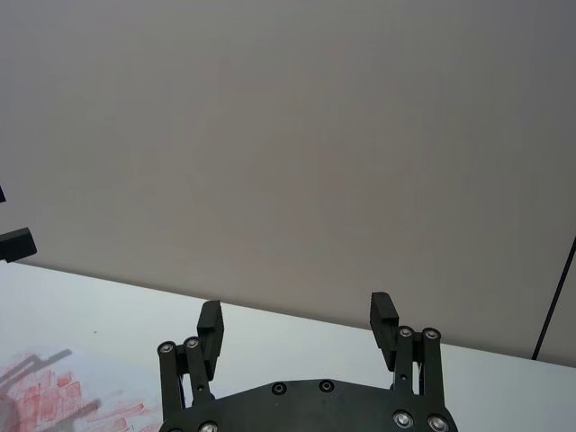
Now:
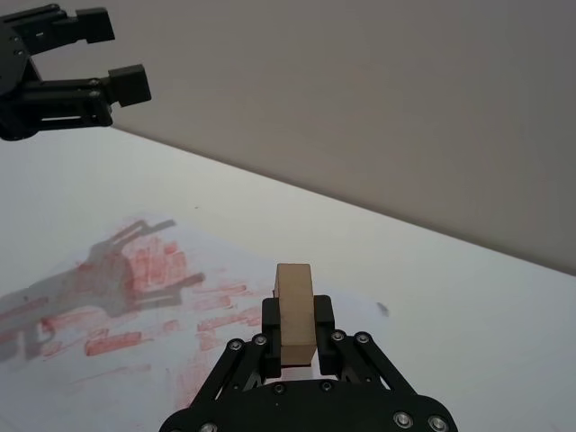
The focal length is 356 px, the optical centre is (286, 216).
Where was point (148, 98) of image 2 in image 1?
[34, 252]
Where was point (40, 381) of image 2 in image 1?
out of view
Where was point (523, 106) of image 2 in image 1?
[350, 216]
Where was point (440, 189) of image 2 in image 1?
[312, 284]
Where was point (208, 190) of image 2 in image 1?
[107, 313]
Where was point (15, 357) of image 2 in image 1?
out of view
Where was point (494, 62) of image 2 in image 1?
[322, 188]
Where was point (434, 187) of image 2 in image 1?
[307, 283]
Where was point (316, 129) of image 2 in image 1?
[204, 245]
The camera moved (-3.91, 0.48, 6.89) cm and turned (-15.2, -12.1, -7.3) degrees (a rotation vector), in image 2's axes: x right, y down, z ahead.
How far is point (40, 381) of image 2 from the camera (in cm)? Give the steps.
Same point in image 1: out of view, so can't triangulate
Depth by eye: about 25.4 cm
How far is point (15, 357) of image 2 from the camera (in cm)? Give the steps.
Same point in image 1: out of view, so can't triangulate
Depth by eye: about 26.7 cm
